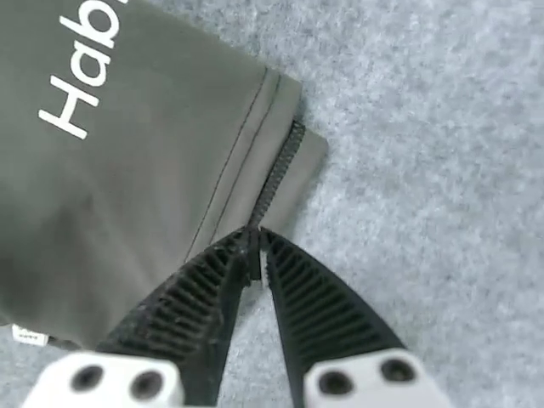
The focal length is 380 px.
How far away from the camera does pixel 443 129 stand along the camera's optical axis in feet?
0.56

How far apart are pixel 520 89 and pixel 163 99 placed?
15.0 cm

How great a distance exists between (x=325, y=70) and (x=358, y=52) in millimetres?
15

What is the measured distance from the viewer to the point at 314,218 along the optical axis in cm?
18.4

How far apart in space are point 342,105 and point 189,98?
0.211 feet

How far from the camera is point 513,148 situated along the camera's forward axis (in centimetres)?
17.3

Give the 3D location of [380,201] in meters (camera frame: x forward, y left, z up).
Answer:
(0.181, -0.053, -0.002)

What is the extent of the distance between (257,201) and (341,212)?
0.134 feet

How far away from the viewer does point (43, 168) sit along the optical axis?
16.4 cm

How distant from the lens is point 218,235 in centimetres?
17.8

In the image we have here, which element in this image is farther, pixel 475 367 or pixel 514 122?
pixel 475 367

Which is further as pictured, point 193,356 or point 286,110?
point 286,110

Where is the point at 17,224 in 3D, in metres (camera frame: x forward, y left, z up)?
(0.170, 0.110, -0.012)

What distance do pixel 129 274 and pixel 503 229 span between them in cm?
18.1

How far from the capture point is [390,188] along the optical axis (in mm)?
179

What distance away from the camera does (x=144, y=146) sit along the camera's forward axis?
6.46 inches

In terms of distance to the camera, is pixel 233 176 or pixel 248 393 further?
pixel 248 393

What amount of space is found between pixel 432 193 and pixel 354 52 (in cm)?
7.4

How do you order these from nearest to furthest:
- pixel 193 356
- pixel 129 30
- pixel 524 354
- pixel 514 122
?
pixel 193 356, pixel 129 30, pixel 514 122, pixel 524 354

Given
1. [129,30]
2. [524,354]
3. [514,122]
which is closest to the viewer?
[129,30]

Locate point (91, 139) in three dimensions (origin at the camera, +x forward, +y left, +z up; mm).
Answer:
(162, 74, 25)

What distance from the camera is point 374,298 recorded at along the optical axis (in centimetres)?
20.1

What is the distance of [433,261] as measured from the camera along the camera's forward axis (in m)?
0.19
